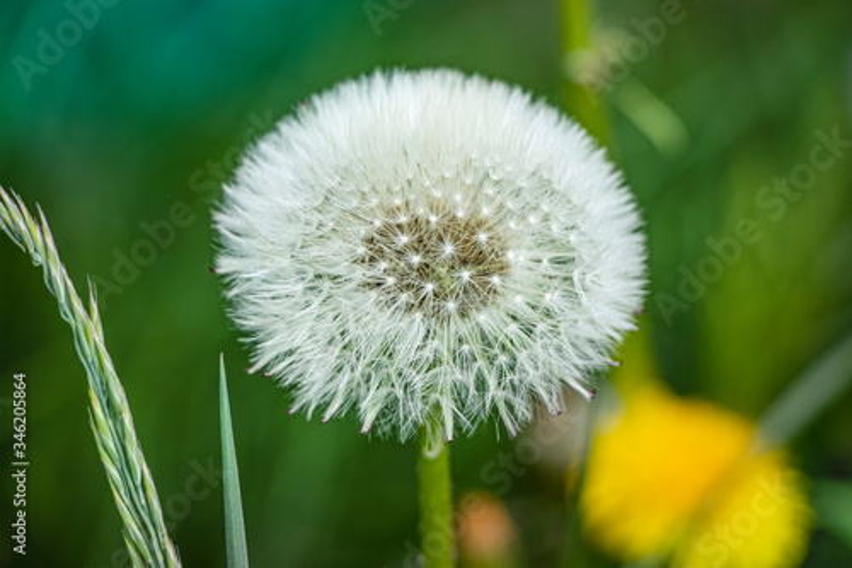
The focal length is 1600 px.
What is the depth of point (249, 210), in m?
0.177
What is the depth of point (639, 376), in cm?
24.3
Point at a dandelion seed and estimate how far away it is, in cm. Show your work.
Position in the image: (430, 251)
Opposite edges: (218, 234), (641, 265)
Span in the image = sqrt((641 - 218)^2 + (265 - 234)^2) = 424 px
Physical span ≈ 4.6 cm
Distance = focal length * physical span / span in the image = 1600 * 4.6 / 424 = 17.4 cm
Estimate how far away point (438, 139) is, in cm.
17.5
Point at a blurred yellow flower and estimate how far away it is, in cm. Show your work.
Position in the image: (690, 488)
Opposite edges: (590, 452), (808, 529)
Span in the image = sqrt((808 - 590)^2 + (529 - 452)^2) = 231 px
Physical span ≈ 3.4 cm
Distance = focal length * physical span / span in the image = 1600 * 3.4 / 231 = 23.5 cm
